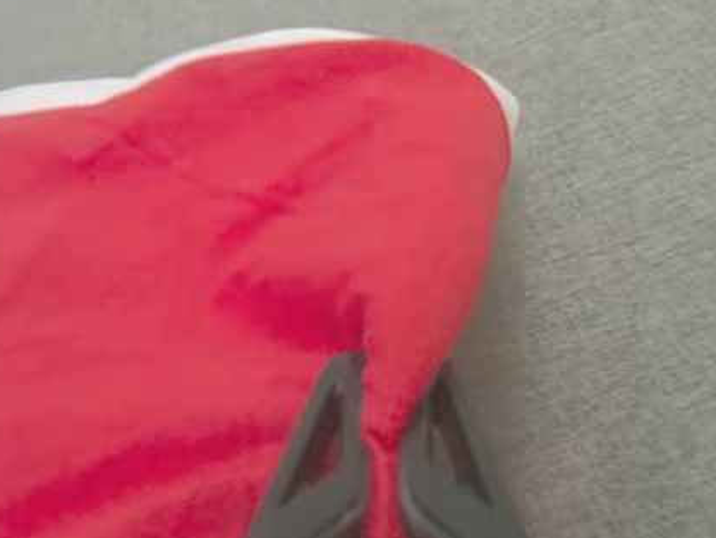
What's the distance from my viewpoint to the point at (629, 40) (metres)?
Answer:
Roughly 0.209 metres.
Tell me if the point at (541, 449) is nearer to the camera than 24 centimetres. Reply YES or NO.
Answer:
YES.
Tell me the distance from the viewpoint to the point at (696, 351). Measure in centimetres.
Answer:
Roughly 14.7 centimetres.
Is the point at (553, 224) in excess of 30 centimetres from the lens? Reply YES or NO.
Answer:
NO.
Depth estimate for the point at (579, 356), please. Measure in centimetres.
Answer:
Roughly 15.3 centimetres.
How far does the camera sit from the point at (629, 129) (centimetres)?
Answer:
Roughly 18.8 centimetres.
